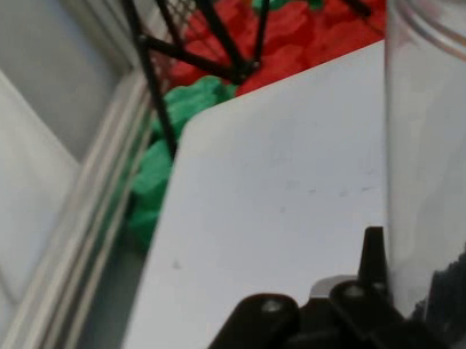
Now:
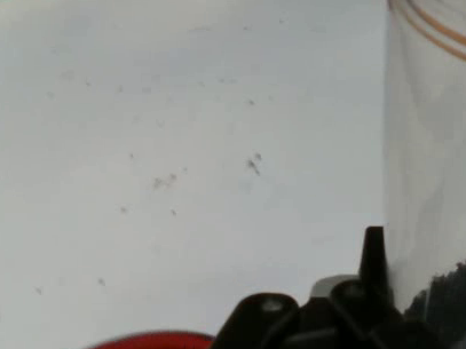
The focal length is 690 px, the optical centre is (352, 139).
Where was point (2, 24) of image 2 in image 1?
[217, 141]
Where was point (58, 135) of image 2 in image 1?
[303, 254]
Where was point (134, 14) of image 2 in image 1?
[329, 107]
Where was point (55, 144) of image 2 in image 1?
[303, 264]
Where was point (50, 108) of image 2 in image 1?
[287, 224]
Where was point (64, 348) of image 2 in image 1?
out of view
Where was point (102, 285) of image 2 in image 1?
out of view
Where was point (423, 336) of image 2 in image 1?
on the gripper
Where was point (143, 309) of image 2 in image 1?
out of view
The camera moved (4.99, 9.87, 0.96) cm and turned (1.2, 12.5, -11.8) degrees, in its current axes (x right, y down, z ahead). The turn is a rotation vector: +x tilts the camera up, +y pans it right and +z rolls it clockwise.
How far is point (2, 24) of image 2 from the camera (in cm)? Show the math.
Match in image 1: (217, 141)
Lens distortion: small
With the camera's turn undone = (217, 141) rotated by (-1.2, -12.5, 11.8) degrees = (53, 110)
Parallax in y = 110 - 24 = 86 px
Pixels from centre = 110 - 139 = -29 px
Depth = (focal length * move down - pixels from centre * move ahead) / parallax = (690 * 9.87 - (-29) * 0.96) / 86 = (6810.3 - (-27.84)) / 86 = 6838.14 / 86 = 79.5 cm
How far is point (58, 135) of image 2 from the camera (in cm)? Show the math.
Match in image 1: (303, 254)
Lens distortion: small
With the camera's turn undone = (303, 254) rotated by (-1.2, -12.5, 11.8) degrees = (122, 245)
Parallax in y = 245 - 135 = 110 px
Pixels from centre = 245 - 139 = 106 px
Depth = (focal length * move down - pixels from centre * move ahead) / parallax = (690 * 9.87 - 106 * 0.96) / 110 = (6810.3 - 101.76) / 110 = 6708.54 / 110 = 61.0 cm
